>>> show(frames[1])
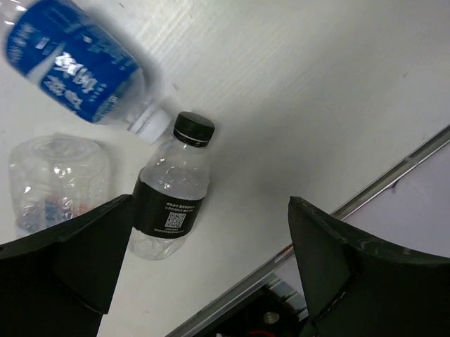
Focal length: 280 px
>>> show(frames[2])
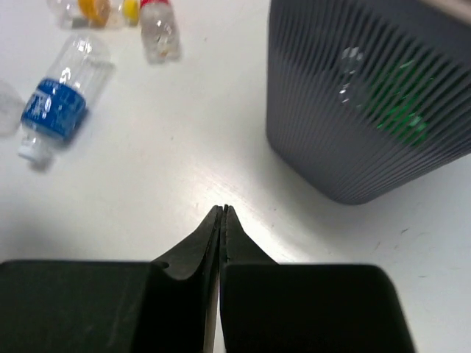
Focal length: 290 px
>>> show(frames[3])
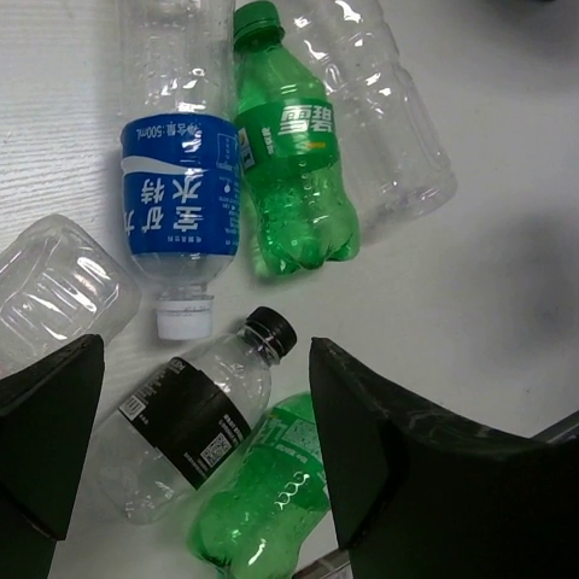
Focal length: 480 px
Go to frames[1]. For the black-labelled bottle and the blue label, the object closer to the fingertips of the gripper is the black-labelled bottle.
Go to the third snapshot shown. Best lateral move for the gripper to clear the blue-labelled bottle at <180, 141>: right.
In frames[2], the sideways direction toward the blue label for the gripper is left.
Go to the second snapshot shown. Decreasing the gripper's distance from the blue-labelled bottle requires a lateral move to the left.
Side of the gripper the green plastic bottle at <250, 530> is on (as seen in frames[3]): right
